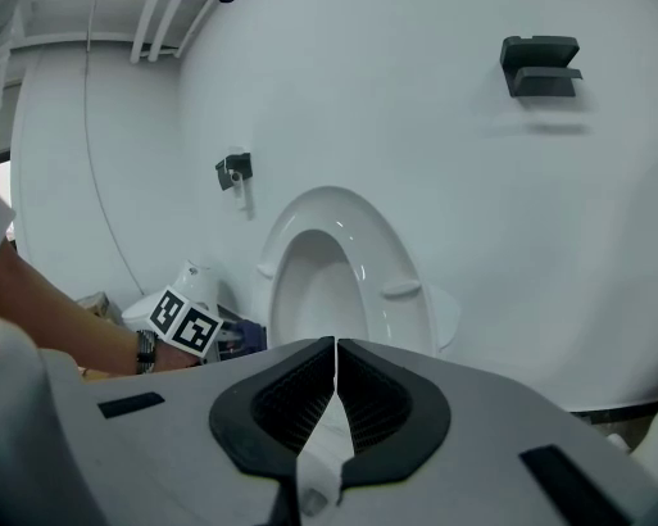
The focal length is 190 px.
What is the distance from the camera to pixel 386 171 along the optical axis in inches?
18.06

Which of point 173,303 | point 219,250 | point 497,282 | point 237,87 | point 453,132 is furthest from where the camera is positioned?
point 219,250

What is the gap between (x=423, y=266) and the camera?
19.07 inches

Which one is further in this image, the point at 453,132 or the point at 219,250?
the point at 219,250

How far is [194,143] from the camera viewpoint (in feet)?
3.585

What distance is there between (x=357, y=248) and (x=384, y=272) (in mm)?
46

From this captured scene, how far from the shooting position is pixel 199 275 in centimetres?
104.9

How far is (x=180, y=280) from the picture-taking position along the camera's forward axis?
41.12 inches

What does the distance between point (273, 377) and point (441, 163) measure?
1.628ft

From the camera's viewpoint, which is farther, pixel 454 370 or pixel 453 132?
pixel 453 132

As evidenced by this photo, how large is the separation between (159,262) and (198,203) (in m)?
0.573

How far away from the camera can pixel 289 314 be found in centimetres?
37.5

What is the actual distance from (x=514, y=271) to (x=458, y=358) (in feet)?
1.041

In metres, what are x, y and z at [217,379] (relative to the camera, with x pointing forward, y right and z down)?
(0.067, -0.045, 0.047)

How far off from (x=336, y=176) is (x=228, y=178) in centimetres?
52.7

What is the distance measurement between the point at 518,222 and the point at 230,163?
39.53 inches

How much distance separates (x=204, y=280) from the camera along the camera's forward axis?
107.8cm

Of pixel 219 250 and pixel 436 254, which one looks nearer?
pixel 436 254

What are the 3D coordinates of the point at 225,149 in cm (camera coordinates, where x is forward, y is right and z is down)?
(87.2, -56.6, -59.5)

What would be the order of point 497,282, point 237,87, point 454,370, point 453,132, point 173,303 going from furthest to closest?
point 237,87, point 497,282, point 453,132, point 173,303, point 454,370

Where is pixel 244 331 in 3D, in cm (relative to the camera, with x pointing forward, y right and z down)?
(34.1, -15.7, 12.9)

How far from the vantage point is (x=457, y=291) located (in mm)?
451

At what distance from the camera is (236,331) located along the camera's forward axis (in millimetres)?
336
